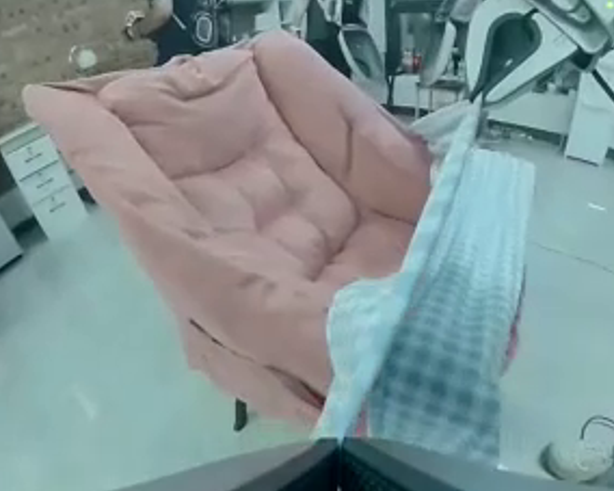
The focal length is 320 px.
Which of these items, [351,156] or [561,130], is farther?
[561,130]

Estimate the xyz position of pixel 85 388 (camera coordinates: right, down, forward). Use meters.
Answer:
(-0.788, 0.482, 0.973)

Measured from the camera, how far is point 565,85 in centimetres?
204.6

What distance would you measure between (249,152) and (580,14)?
0.609 m

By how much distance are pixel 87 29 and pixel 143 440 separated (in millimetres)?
2963

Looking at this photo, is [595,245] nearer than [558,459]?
No

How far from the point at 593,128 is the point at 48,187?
3.783 meters

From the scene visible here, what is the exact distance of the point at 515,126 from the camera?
8.077 feet

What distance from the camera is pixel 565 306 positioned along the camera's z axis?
3.216 ft

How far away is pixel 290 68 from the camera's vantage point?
2.424 feet

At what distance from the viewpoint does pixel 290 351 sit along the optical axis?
0.327 meters

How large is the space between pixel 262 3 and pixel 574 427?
3.891m

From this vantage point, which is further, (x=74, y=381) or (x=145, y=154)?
(x=74, y=381)

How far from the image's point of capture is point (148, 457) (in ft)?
2.481

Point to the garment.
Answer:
[452, 303]

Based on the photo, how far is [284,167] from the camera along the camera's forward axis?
72.2cm

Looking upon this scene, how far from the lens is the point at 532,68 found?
9.17 inches

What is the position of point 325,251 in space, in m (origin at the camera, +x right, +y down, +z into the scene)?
(0.040, 0.014, 0.714)
